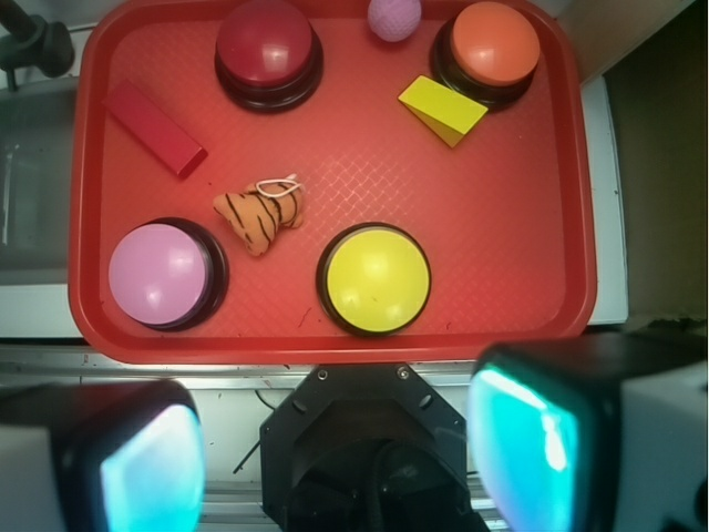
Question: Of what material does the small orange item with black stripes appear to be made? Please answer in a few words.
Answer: Soft plush fabric

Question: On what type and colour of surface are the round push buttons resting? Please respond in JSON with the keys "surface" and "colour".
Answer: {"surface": "tray", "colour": "red"}

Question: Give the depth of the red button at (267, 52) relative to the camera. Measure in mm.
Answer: 255

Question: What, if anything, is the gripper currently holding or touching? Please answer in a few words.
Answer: Nothing

